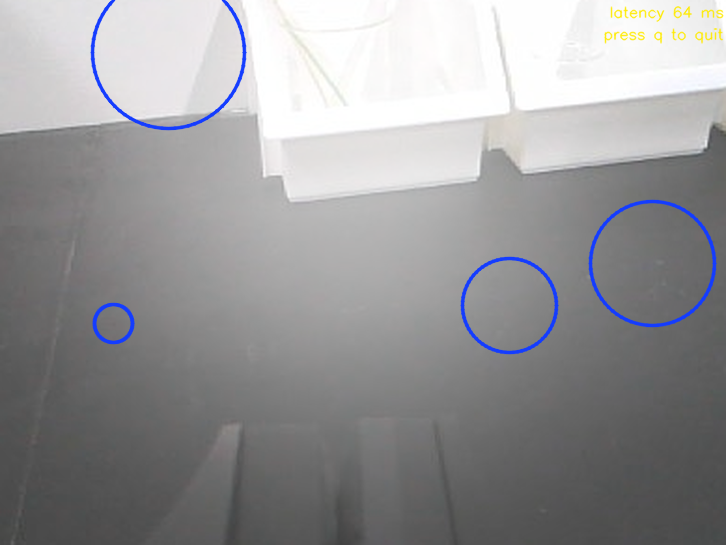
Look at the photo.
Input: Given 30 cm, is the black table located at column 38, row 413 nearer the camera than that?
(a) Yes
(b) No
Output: b
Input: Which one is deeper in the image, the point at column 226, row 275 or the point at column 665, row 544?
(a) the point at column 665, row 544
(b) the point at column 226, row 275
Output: b
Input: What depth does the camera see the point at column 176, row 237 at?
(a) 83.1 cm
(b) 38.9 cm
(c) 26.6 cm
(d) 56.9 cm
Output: d
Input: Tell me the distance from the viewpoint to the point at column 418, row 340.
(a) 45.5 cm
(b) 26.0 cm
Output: a
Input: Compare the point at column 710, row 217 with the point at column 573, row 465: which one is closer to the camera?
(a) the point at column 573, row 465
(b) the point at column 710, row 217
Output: a
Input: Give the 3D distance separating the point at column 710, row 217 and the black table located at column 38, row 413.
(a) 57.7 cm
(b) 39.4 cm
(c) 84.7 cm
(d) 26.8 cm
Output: b
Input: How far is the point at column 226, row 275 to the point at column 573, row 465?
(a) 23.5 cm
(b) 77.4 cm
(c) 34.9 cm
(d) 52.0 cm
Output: a
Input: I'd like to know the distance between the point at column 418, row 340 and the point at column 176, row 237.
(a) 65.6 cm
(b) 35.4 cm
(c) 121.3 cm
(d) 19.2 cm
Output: d
